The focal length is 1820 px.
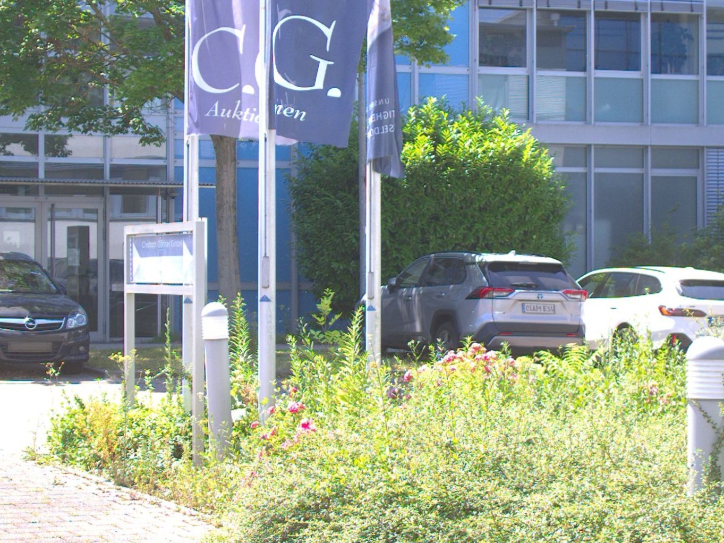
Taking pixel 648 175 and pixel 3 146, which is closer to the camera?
pixel 3 146

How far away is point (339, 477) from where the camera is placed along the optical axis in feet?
27.5

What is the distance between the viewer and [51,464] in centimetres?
1298

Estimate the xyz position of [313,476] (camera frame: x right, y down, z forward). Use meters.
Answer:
(-0.25, 1.02, 9.17)

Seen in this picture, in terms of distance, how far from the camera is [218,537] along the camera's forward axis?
9.59 meters

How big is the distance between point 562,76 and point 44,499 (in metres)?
25.6

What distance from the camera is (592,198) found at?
31.8 m

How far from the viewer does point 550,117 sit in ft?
116

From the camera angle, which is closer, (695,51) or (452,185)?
(452,185)

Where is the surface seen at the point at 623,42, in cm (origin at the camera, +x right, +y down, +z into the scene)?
(593, -515, 4151)

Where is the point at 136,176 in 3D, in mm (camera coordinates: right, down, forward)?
(-4465, -1876, 35899)

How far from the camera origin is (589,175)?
35.8 m

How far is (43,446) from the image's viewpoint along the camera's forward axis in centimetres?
1365

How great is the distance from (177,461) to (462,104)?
830 inches

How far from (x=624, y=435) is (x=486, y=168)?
22.3 meters

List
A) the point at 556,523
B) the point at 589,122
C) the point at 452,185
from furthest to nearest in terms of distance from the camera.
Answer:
the point at 589,122
the point at 452,185
the point at 556,523

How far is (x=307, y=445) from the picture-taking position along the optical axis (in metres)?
9.59

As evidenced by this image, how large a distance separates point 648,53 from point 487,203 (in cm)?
1198

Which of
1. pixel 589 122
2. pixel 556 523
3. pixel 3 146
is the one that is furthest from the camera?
pixel 589 122

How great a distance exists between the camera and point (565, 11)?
1413 inches

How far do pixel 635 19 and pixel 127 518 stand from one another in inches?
1283

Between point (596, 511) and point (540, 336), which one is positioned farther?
point (540, 336)

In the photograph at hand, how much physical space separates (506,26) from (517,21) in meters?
2.34
